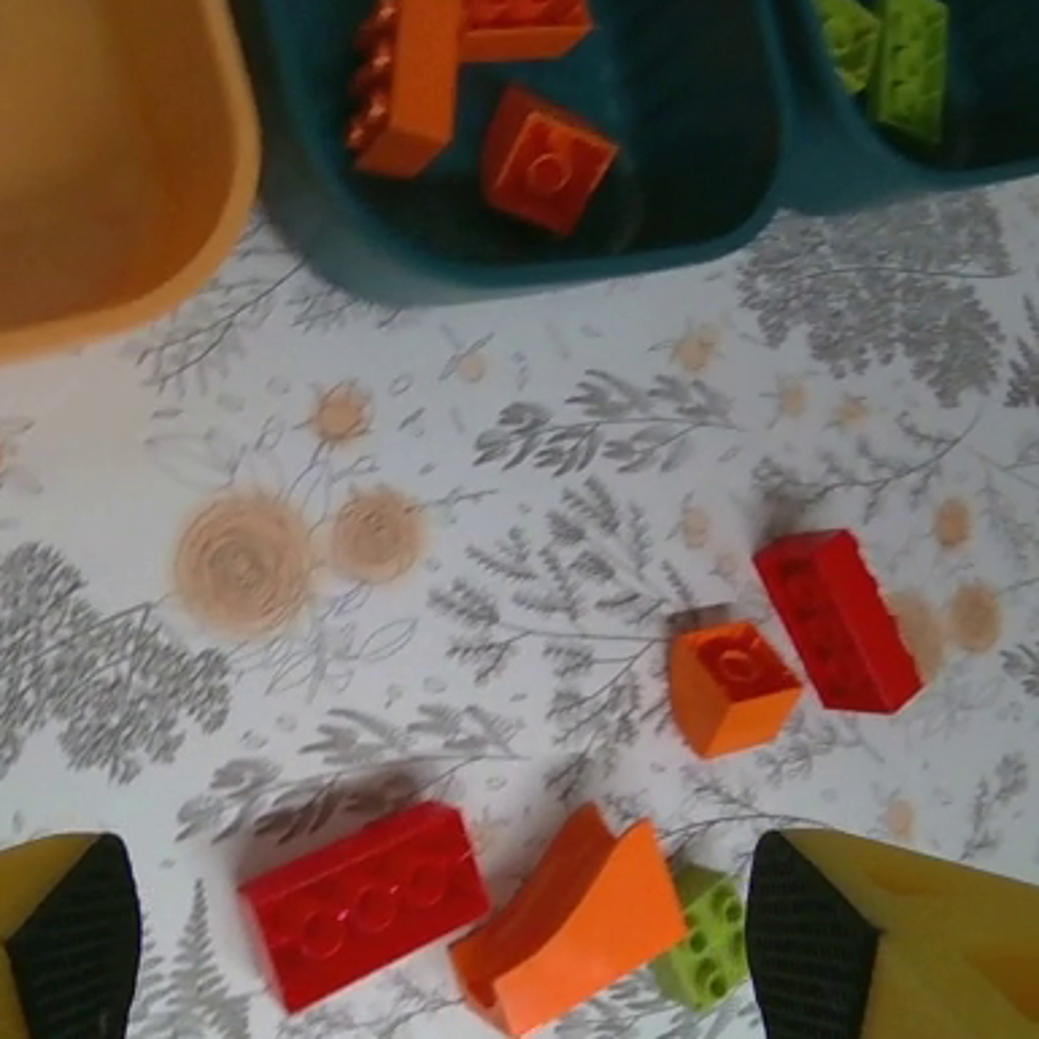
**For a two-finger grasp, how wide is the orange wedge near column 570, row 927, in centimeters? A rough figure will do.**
It measures about 4 centimeters.

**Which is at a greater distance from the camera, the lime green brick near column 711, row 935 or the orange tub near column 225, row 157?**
The more distant is the lime green brick.

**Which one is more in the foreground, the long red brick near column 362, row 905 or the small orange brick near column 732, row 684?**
Closer: the long red brick

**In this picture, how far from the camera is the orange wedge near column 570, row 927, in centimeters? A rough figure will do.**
Roughly 30 centimeters from the viewpoint.

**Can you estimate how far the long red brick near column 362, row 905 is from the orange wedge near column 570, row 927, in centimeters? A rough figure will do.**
~6 centimeters

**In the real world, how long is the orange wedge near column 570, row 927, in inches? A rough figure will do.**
I make the orange wedge near column 570, row 927 about 3 inches.

